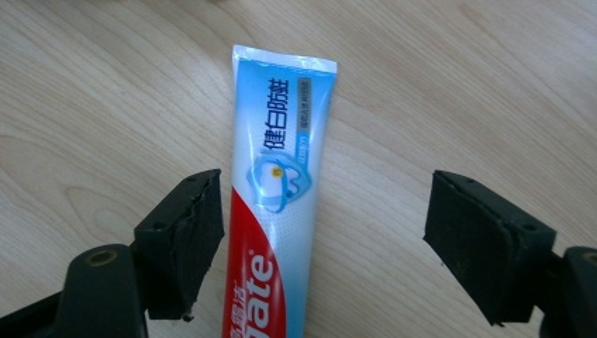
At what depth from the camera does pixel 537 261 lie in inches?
2.54

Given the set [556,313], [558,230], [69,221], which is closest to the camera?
[556,313]

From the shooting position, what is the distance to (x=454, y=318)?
172 mm

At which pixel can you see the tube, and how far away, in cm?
(282, 175), 14.8 cm

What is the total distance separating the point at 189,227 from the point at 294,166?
0.083 metres

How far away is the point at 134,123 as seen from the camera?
168 mm

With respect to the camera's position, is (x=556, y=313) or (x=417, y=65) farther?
(x=417, y=65)

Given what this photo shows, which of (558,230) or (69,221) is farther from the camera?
(558,230)

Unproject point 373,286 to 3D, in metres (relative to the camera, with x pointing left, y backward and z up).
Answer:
(-0.042, -0.170, -0.066)

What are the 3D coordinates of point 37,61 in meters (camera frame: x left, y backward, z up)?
(0.143, -0.167, 0.059)

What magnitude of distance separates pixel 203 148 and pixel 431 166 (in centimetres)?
13.2

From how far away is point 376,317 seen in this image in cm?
16.8

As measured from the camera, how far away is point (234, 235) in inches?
5.65

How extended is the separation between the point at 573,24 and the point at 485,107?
8.4cm

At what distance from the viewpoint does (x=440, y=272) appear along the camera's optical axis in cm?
17.4

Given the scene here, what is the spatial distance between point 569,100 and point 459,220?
0.575 ft

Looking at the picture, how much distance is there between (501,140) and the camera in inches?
7.27

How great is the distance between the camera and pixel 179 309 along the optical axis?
7.0cm
